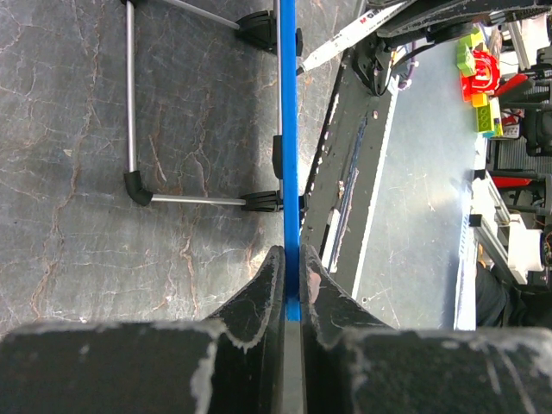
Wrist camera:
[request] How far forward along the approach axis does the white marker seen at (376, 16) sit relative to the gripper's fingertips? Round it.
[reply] about 5 in
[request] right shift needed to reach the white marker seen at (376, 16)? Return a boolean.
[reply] true
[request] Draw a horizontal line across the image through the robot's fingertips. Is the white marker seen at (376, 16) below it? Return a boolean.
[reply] false
